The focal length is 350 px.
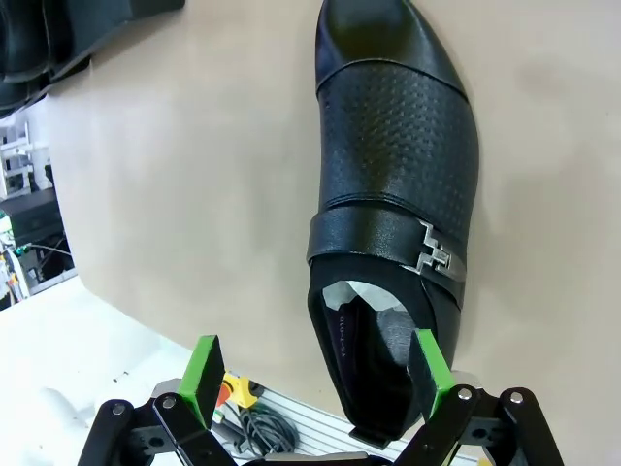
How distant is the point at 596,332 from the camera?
0.582 feet

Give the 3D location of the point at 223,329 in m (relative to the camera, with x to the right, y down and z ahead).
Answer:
(-0.100, 0.103, 0.389)

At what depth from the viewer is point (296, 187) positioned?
271mm

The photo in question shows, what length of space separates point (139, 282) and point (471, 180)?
458 mm

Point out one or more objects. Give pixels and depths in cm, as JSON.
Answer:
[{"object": "shiny black shoe", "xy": [398, 175], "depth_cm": 16.3}]

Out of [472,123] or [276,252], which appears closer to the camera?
[472,123]

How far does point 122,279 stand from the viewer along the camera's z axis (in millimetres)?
503

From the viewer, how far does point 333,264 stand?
0.167m

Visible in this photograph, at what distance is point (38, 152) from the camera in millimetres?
2689

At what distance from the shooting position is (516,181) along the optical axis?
18.4cm

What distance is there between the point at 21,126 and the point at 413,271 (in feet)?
14.021

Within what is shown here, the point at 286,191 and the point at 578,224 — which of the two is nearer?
the point at 578,224

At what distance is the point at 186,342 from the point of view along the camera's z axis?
0.449m

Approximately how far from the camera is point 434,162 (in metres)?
0.163

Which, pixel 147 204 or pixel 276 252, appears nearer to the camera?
pixel 276 252

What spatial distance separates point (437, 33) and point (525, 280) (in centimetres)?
16.5

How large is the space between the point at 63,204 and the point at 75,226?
2.37 inches

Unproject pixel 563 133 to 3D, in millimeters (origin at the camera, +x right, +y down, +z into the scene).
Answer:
(145, -61, 159)
